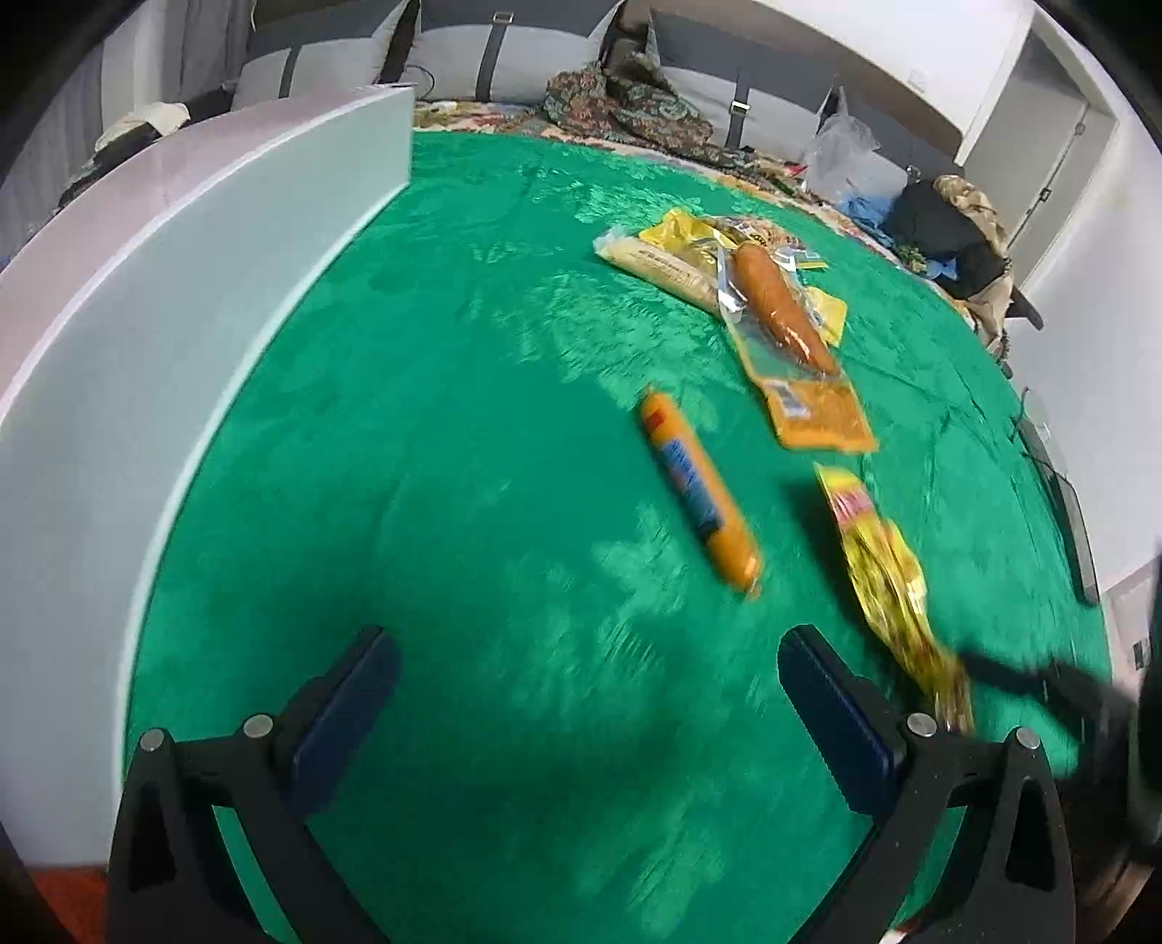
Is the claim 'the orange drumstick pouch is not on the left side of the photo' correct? yes
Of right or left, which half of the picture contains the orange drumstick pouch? right
